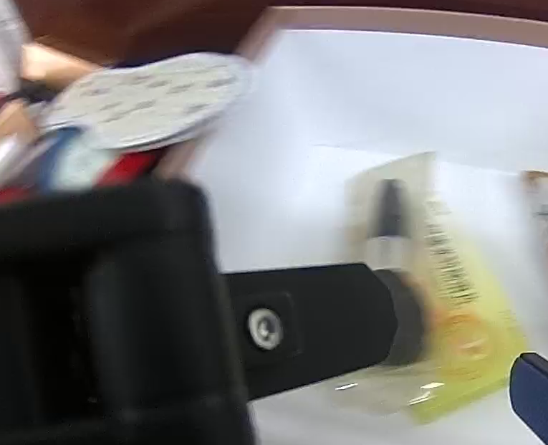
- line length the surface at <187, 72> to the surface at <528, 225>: 199 millimetres
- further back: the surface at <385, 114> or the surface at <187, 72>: the surface at <385, 114>
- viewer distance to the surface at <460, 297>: 239 millimetres
